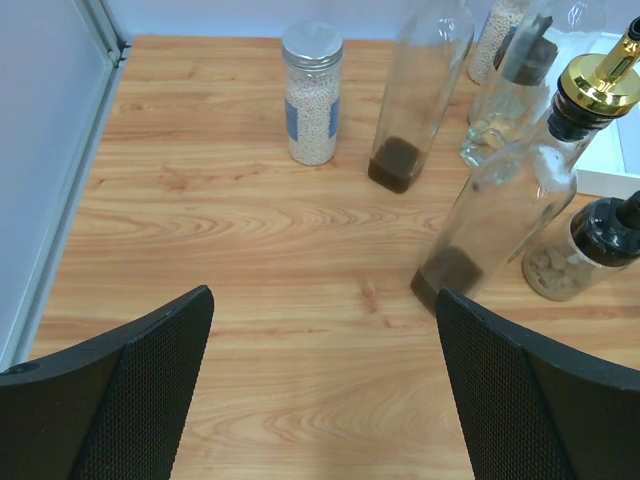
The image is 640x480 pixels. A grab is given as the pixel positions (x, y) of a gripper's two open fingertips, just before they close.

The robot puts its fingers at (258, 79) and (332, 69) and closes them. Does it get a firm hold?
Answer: No

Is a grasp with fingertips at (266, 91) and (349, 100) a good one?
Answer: No

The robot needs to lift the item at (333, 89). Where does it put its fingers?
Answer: [[271, 67], [352, 68]]

